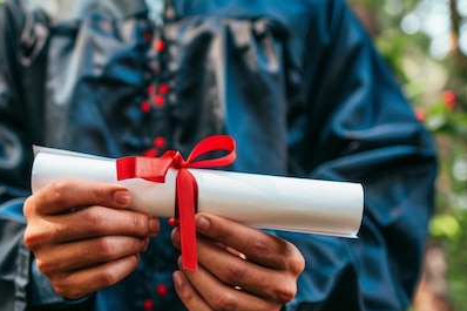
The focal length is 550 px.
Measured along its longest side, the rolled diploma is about 0.273 metres.
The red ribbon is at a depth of 0.454 metres.
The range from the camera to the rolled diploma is 0.457 metres.
